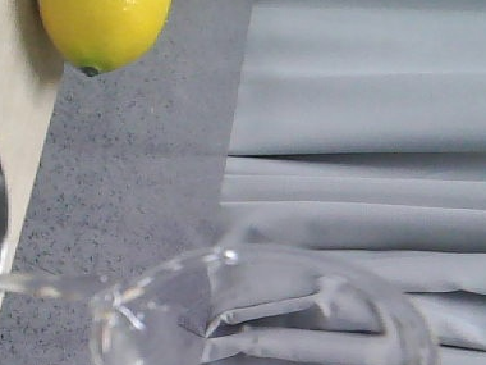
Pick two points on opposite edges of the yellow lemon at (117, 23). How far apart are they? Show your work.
Real size ≈ 5.9 cm
Opposite edges: (42, 23), (165, 23)
Size in the image = 165 - 42 = 123 px
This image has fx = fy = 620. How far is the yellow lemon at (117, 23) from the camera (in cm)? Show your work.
Depth = focal length * real size / size in the image = 620 * 5.9 / 123 = 29.7 cm
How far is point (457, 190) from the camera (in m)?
0.613
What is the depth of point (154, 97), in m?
0.493
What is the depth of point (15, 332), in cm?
35.1
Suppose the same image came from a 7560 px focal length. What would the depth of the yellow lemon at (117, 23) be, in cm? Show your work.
Depth = focal length * real size / size in the image = 7560 * 5.9 / 123 = 362.6 cm
